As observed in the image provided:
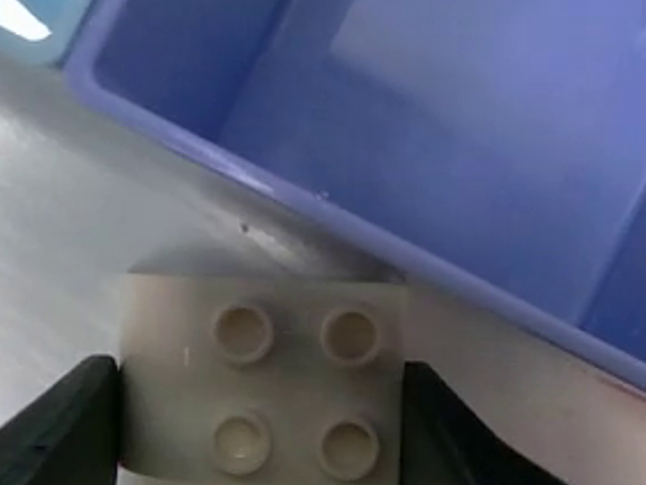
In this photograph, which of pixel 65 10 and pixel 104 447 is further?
pixel 104 447

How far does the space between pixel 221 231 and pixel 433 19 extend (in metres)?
0.050

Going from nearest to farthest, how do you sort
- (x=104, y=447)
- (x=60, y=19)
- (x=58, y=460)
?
(x=60, y=19), (x=58, y=460), (x=104, y=447)

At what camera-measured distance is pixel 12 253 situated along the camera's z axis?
6.03 inches

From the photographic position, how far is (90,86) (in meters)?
0.082

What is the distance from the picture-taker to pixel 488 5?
151 mm

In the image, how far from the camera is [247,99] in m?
0.150

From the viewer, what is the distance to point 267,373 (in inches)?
5.24

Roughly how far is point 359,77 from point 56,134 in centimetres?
5.3

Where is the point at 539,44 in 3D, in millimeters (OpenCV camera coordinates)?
(35, -33, 150)

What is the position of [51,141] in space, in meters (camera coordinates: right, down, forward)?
(-0.047, -0.017, 0.154)

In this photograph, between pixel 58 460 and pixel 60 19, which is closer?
pixel 60 19

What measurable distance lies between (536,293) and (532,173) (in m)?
0.020

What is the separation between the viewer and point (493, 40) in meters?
0.151

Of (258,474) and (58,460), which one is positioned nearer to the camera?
(58,460)

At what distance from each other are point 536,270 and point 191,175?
0.059 metres

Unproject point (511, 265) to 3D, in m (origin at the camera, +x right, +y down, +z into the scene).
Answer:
(0.031, 0.004, 0.149)

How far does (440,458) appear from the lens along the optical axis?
100mm

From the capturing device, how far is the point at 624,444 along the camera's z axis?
5.95 inches

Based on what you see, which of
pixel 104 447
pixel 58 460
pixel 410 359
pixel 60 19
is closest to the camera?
pixel 60 19

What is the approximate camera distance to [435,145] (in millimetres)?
150

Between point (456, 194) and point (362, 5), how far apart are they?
0.114ft

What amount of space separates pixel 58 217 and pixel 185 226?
2.2 cm
